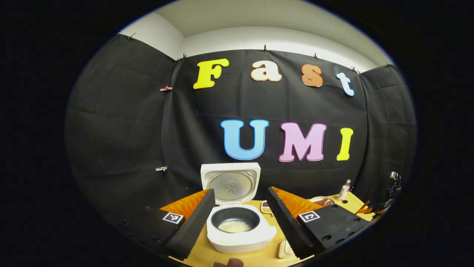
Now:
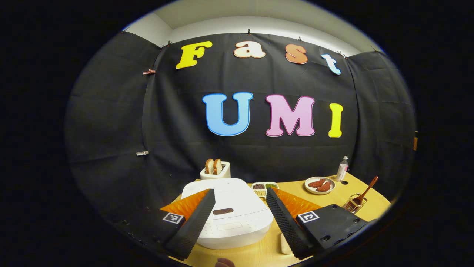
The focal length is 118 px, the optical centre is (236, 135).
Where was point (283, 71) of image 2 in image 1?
[298, 96]
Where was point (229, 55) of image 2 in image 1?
[246, 77]
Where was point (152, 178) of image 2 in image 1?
[168, 190]
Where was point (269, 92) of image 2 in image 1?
[284, 120]
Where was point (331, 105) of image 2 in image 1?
[342, 130]
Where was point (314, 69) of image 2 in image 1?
[328, 91]
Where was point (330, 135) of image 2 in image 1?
[338, 158]
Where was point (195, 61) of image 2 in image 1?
[213, 82]
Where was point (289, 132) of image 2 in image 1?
[300, 158]
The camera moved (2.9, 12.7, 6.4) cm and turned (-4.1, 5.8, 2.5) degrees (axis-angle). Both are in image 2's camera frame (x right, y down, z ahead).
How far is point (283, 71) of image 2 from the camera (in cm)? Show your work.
In image 1: (298, 96)
Lens distortion: too large to triangulate
Estimated depth ≈ 68.7 cm
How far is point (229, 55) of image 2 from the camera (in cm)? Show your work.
In image 1: (246, 77)
Lens distortion: too large to triangulate
Estimated depth ≈ 69.2 cm
